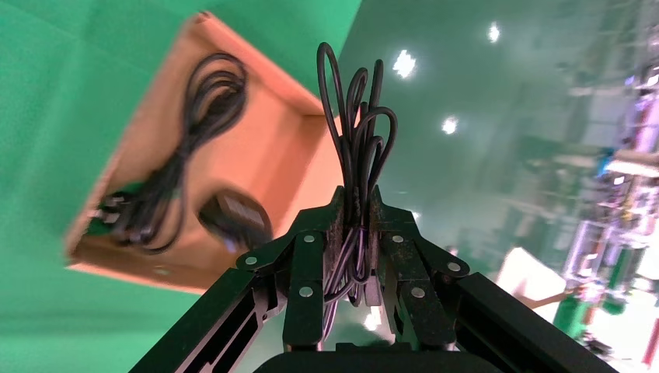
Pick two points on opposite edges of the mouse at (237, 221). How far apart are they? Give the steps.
Real span ≈ 6.2 cm
Opposite edges: (223, 238), (255, 200)
Span in pixels = √((255 - 223)² + (238 - 200)²) = 50 px
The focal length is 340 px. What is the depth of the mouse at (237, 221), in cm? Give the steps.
Distance from the camera = focal length · real span / span in pixels = 340 · 6.2 / 50 = 42.2 cm
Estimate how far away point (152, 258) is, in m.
0.36
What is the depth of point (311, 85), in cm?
44.3
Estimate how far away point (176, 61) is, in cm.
32.8
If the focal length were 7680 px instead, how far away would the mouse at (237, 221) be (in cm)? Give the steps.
Distance from the camera = focal length · real span / span in pixels = 7680 · 6.2 / 50 = 952.3 cm
